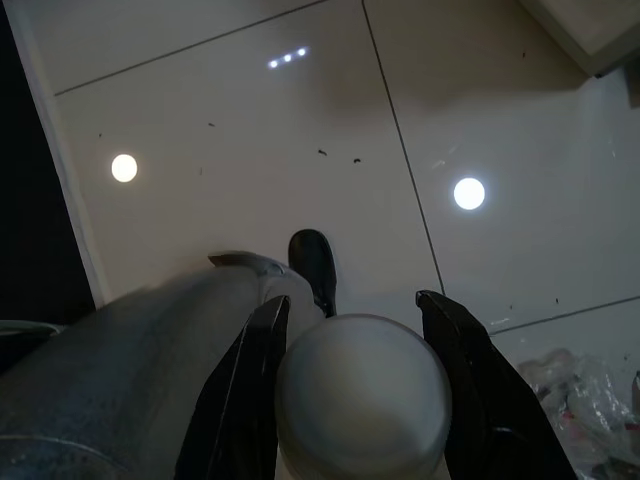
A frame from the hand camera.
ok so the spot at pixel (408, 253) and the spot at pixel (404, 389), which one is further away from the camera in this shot the spot at pixel (408, 253)
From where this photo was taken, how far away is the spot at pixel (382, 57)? roughly 0.591 m
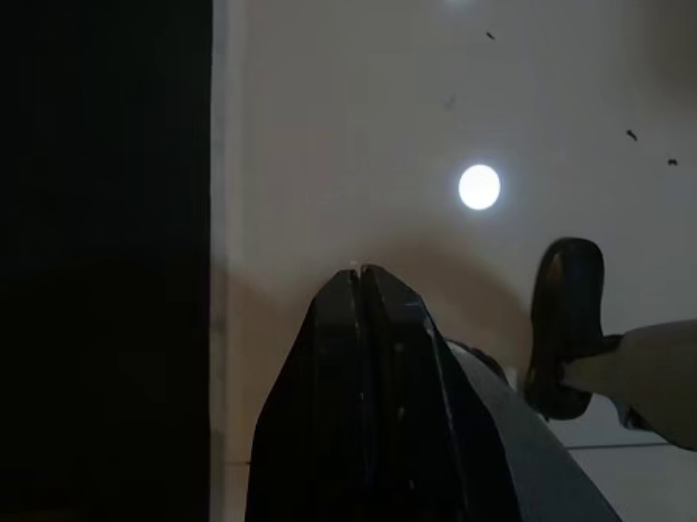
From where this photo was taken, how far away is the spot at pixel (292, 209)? roughly 0.595 m
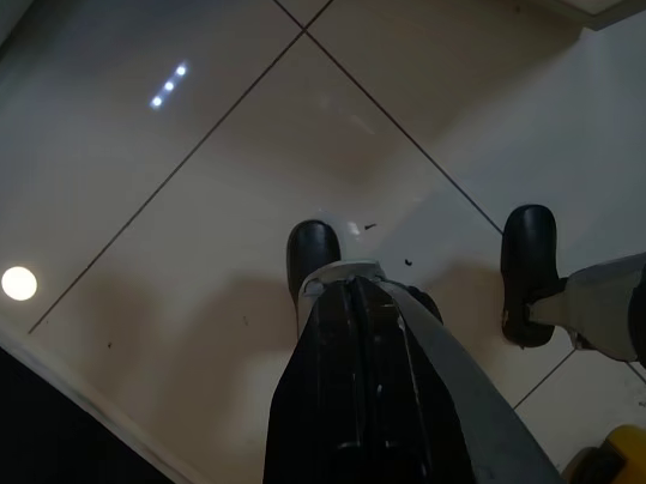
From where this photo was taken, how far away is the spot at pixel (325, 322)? roughly 0.085 m
